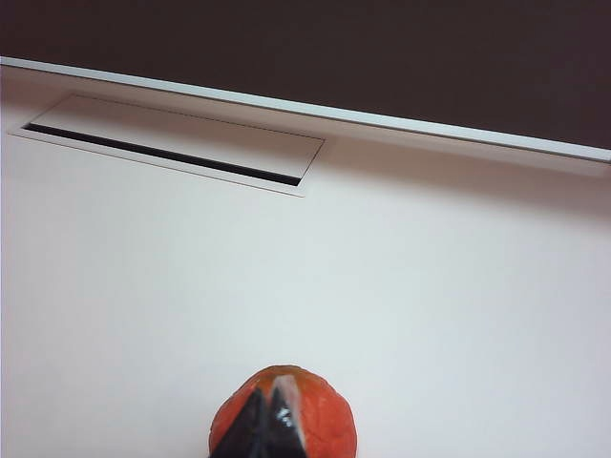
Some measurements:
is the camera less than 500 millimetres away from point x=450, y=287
yes

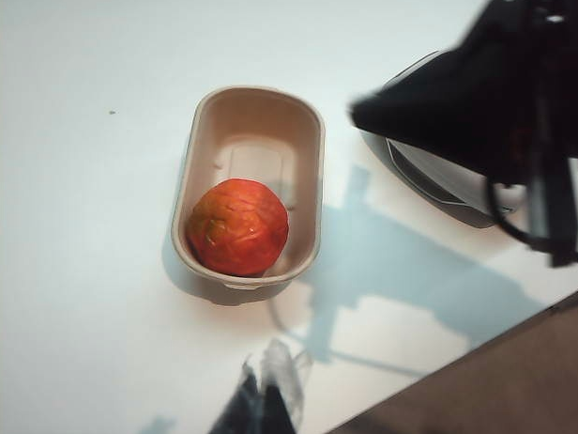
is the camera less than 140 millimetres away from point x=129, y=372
no

